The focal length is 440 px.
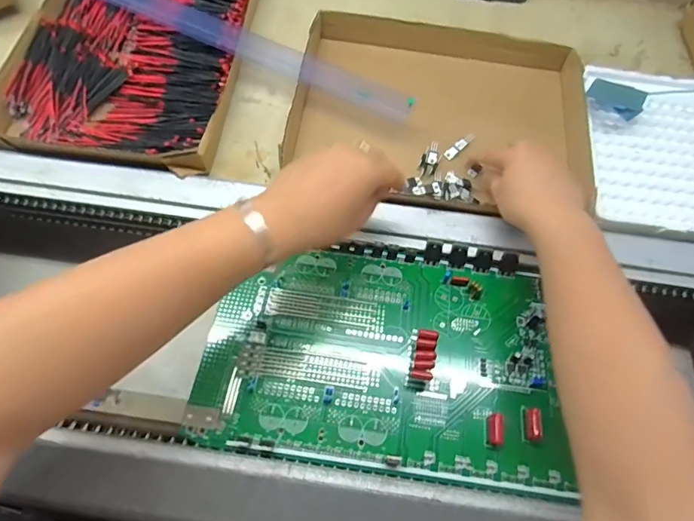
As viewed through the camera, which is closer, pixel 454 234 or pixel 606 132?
pixel 454 234

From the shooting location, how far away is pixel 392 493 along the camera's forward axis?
319mm

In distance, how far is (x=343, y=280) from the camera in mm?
403

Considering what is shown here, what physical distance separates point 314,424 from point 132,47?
467mm

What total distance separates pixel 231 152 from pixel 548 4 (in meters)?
0.463

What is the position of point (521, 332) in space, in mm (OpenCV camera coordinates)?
(153, 62, 383)

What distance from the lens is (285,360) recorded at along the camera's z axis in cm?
37.1

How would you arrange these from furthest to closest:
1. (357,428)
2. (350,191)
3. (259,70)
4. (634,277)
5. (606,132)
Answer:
(259,70), (606,132), (634,277), (357,428), (350,191)

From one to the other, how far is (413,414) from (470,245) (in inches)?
6.18

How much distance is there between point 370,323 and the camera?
386 mm

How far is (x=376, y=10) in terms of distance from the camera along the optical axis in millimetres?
549

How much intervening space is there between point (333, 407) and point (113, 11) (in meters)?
0.522

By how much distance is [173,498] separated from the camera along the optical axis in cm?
31.9

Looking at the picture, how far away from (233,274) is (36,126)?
345 millimetres

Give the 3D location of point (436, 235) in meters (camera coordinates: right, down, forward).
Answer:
(0.086, -0.024, 0.416)

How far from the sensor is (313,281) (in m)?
0.404

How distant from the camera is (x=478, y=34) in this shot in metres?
0.503

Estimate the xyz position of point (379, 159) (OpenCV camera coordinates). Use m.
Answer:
(0.025, -0.076, 0.329)

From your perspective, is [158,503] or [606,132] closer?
[158,503]

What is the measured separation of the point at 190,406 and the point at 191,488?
0.058 m

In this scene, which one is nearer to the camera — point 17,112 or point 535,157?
point 535,157

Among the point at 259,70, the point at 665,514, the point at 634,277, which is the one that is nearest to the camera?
the point at 665,514

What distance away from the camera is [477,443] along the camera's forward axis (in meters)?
0.343
